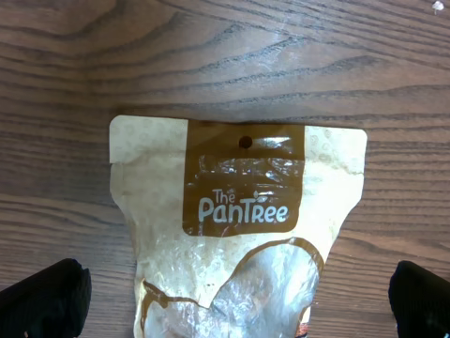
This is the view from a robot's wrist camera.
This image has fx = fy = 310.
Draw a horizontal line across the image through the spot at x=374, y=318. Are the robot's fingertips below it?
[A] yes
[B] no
[B] no
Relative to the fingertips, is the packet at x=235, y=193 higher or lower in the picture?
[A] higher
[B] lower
[A] higher
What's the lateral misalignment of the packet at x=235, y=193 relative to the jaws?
0.4 centimetres to the right
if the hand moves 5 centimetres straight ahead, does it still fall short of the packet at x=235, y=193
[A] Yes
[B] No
[A] Yes
